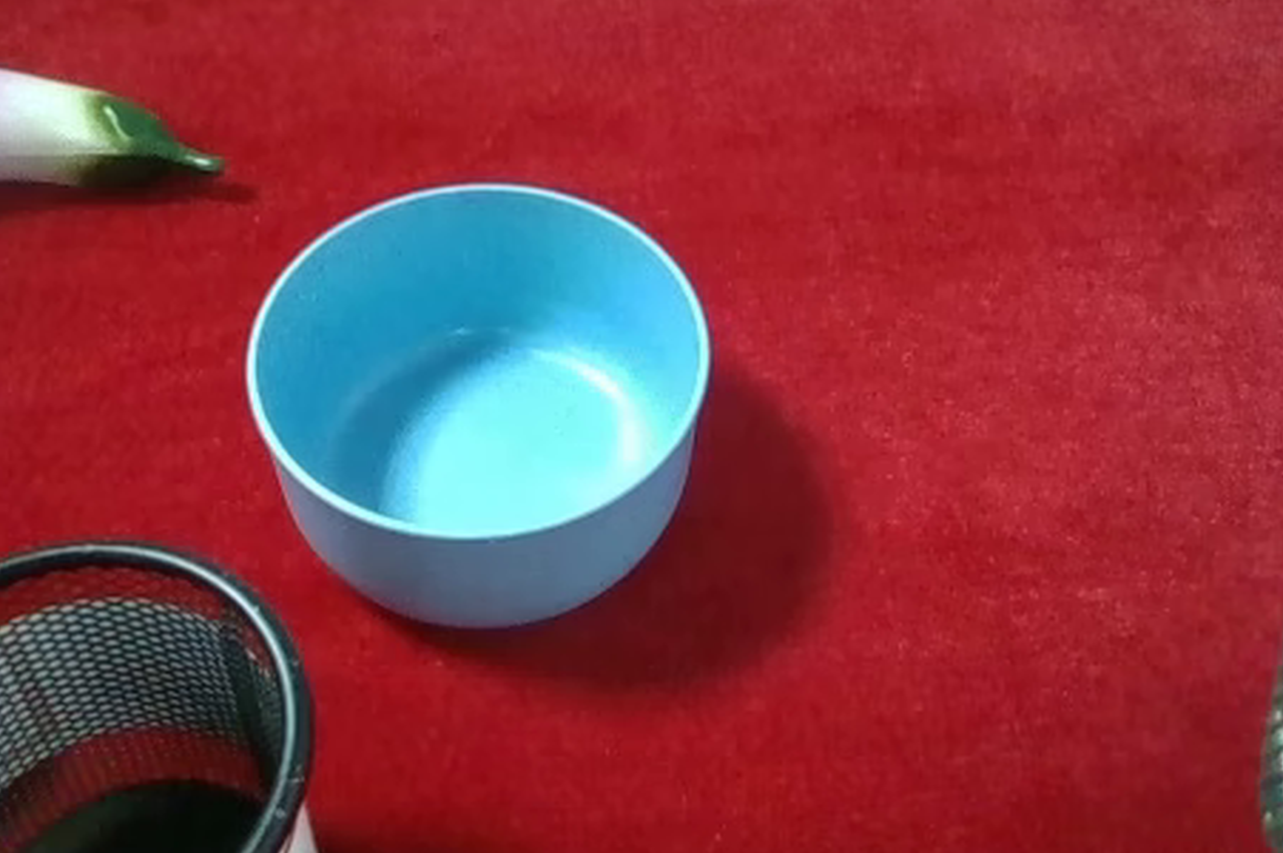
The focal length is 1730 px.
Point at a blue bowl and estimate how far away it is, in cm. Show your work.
Pixel: (476, 399)
Opposite edges: (477, 186), (477, 626)
Span in pixels = 626 − 186 = 440 px
True span ≈ 11.7 cm
Depth = focal length × true span / span in pixels = 1730 × 11.7 / 440 = 46.0 cm
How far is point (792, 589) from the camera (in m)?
0.439
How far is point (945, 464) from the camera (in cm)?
46.6
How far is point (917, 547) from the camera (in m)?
0.448
